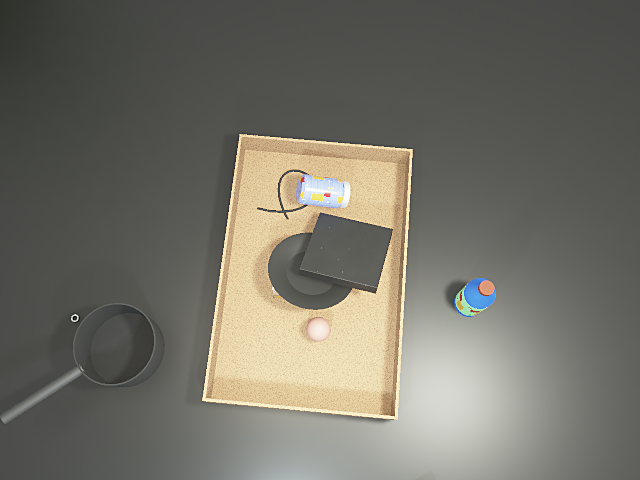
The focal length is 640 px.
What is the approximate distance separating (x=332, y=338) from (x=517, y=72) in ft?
2.682

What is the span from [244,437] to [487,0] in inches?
48.97

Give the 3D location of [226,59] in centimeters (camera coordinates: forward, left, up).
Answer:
(161.3, 23.6, 45.6)

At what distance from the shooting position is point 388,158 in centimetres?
151.2

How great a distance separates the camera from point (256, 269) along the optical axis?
145.7cm

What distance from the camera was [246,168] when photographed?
60.10 inches

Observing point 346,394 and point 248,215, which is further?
point 248,215

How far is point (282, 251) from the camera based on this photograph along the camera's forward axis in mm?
1418

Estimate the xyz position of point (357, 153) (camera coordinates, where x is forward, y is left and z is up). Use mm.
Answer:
(1501, -88, 203)

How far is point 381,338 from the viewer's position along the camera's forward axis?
1415mm

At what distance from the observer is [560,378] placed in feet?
4.579

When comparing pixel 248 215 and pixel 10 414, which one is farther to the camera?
pixel 248 215

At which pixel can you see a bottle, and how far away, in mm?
(475, 297), 1309 mm

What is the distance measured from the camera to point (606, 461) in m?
1.348

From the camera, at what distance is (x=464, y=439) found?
1.358 meters

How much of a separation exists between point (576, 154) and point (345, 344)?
2.387ft

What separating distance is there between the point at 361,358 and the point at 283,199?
0.411 meters

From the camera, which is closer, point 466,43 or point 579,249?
point 579,249
